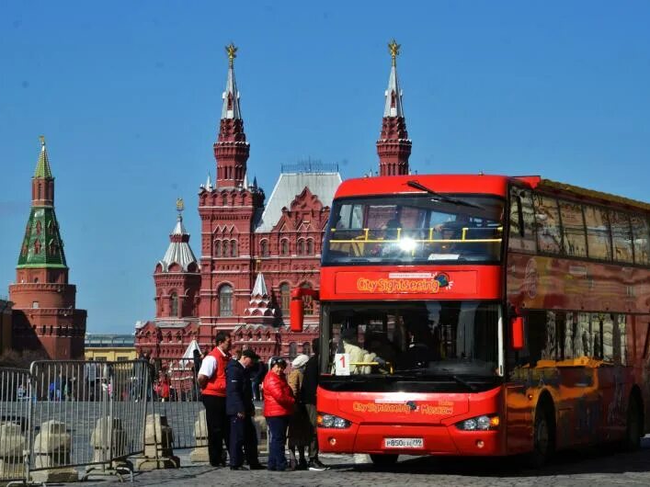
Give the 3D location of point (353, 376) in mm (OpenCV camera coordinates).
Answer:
(304, 1419, 17672)

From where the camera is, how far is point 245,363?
19.2 metres

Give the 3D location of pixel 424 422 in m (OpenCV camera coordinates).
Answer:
(1.03, 1.86, 17.24)

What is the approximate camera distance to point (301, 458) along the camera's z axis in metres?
19.3

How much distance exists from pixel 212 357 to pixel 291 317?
1581 mm

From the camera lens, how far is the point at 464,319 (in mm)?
17267

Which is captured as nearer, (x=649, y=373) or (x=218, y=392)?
(x=218, y=392)

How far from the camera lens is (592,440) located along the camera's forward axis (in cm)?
2057

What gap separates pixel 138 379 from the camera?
735 inches

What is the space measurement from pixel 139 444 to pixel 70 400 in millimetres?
1899

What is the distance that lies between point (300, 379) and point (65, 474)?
352 cm

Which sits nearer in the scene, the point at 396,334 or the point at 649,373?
the point at 396,334

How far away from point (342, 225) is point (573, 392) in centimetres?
384

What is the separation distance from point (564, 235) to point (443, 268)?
267cm

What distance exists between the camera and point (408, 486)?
1617 cm

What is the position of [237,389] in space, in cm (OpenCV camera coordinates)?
(-99, 165, 1876)

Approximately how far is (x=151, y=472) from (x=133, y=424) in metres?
0.72

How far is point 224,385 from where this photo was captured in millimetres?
19155

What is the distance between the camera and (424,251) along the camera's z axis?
17532mm

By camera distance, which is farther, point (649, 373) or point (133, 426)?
point (649, 373)

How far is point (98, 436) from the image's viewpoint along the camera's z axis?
57.4 feet
